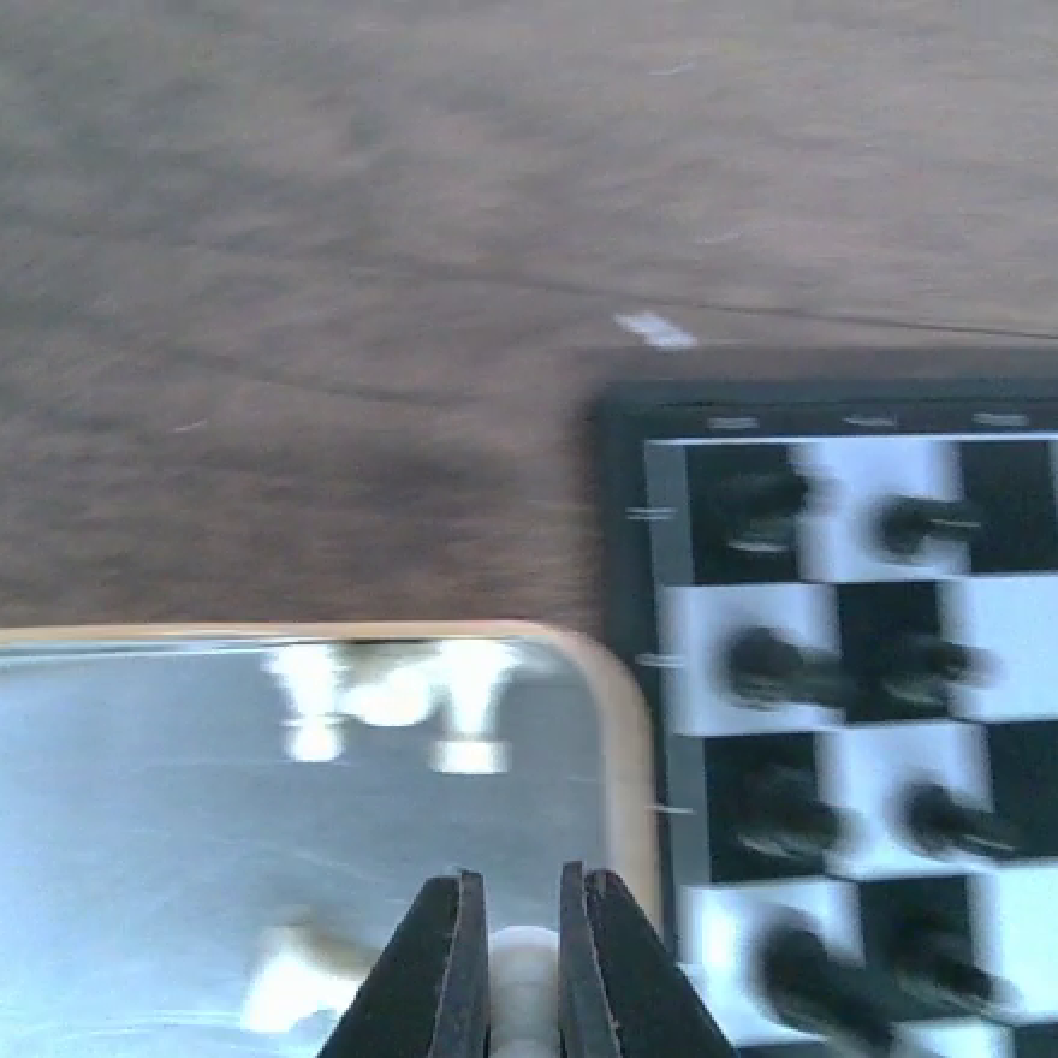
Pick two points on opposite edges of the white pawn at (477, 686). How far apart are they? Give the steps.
Real size ~ 2.8 cm
Edge pixels: (477, 638), (477, 773)
Apparent size = 773 - 638 = 135 px
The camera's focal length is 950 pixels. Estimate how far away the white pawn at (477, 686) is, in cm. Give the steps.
Depth = focal length * real size / apparent size = 950 * 2.8 / 135 = 19.7 cm
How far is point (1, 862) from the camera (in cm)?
19.8
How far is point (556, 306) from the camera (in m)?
0.225
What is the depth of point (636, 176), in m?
0.231
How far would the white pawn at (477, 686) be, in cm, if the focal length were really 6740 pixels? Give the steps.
Depth = focal length * real size / apparent size = 6740 * 2.8 / 135 = 139.8 cm
